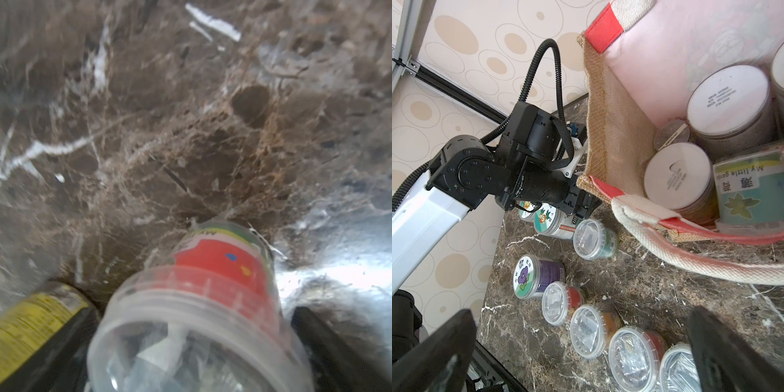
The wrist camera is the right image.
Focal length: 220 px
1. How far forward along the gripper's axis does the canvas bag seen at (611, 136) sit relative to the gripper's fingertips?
The canvas bag seen at (611, 136): 0.161m.
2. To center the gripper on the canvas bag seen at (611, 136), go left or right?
I'd say right.
